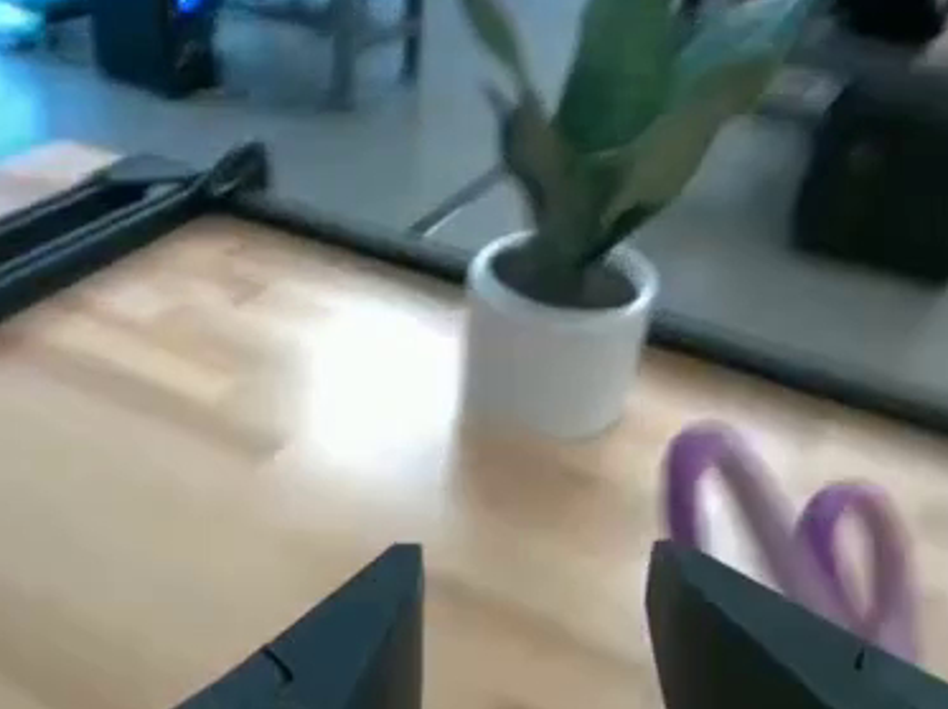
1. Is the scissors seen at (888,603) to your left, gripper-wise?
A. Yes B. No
B.
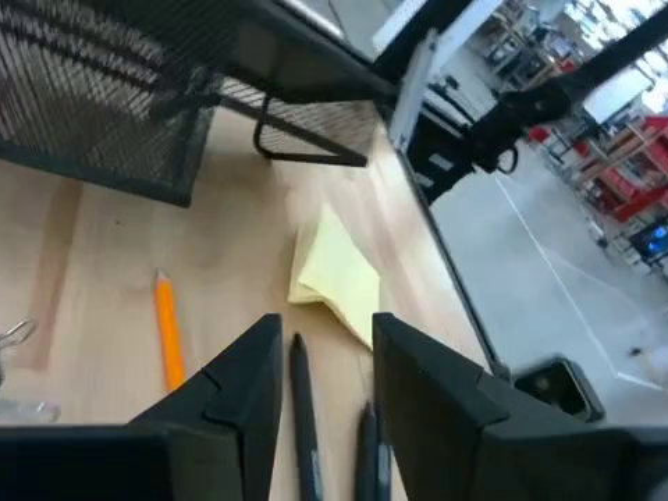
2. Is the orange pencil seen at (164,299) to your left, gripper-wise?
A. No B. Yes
B.
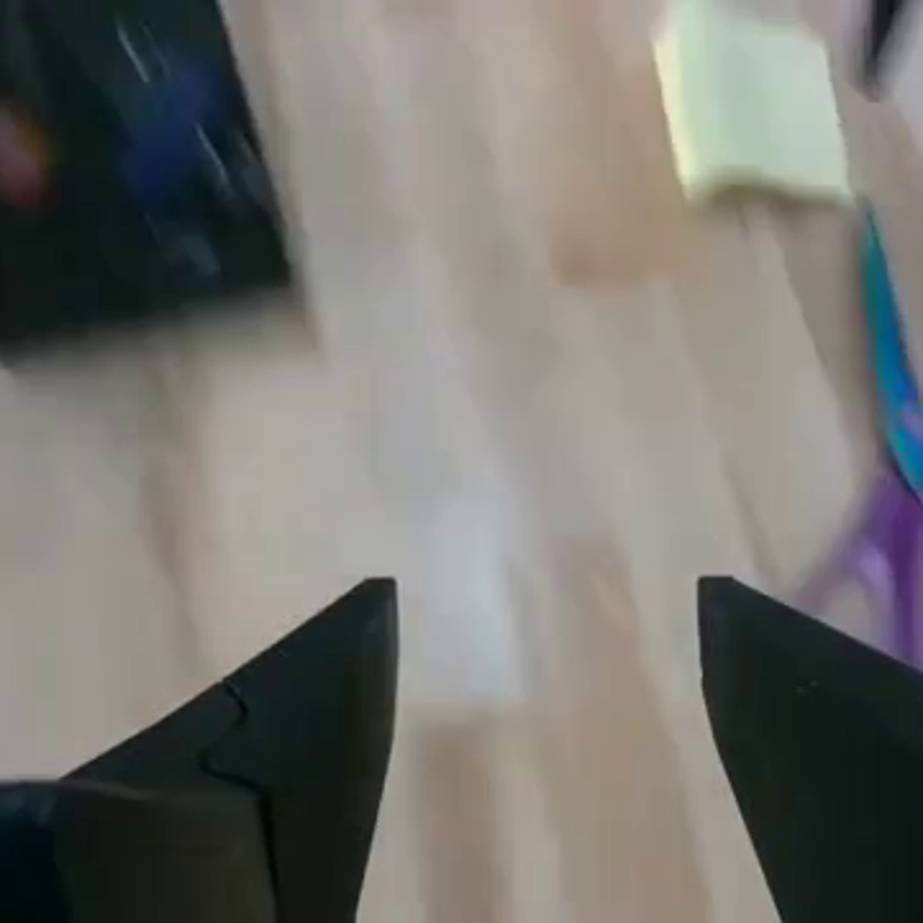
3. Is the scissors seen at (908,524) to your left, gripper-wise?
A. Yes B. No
B.
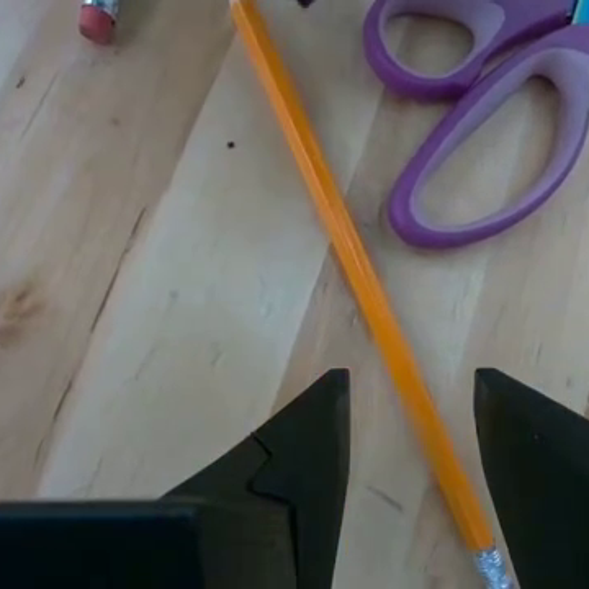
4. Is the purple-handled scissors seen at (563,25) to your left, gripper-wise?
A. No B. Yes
A.
